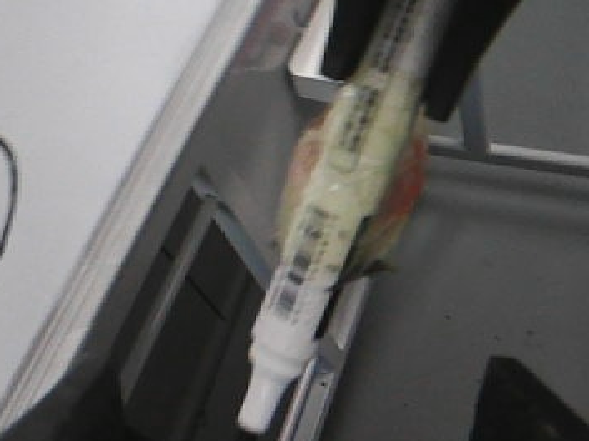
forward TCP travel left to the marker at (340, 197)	54 millimeters
